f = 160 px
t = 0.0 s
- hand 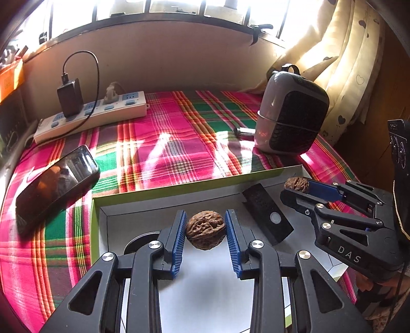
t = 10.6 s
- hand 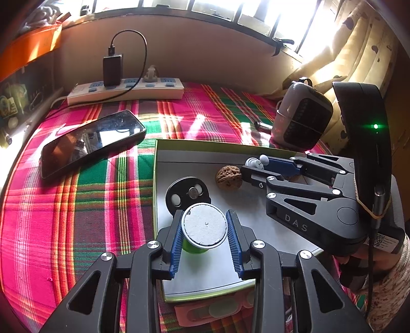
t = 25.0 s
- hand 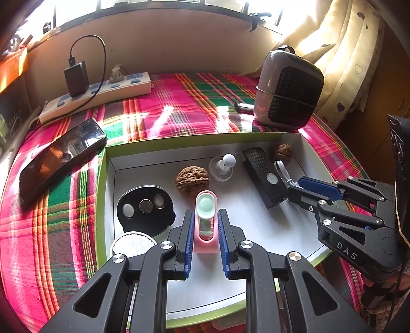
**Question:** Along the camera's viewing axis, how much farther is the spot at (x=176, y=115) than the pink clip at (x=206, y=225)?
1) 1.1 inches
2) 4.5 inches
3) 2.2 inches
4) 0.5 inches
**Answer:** 2

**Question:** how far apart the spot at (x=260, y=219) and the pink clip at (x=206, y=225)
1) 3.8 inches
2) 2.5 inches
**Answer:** 2

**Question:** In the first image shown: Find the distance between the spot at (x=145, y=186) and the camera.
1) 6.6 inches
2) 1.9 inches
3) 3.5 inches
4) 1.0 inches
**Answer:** 1

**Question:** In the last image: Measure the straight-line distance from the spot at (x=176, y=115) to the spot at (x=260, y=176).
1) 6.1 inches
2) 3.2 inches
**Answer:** 1

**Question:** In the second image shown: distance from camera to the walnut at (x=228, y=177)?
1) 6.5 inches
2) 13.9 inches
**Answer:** 1

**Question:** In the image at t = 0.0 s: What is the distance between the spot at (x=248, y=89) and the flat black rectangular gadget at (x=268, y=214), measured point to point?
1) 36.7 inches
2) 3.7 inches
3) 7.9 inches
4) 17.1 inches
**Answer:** 4

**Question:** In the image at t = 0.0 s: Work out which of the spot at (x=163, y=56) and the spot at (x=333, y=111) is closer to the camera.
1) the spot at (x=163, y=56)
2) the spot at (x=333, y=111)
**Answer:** 1

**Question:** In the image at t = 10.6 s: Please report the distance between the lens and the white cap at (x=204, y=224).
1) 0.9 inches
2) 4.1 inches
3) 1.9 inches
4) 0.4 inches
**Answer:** 2

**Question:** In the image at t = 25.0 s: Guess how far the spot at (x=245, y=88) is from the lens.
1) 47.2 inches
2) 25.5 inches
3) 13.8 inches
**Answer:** 3

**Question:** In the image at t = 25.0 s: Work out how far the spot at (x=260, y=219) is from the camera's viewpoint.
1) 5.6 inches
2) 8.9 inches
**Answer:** 1

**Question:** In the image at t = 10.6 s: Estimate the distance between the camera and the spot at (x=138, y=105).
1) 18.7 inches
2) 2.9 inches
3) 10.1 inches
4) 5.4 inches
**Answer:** 3

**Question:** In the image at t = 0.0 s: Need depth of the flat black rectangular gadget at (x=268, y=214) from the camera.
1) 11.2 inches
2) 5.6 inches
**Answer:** 2

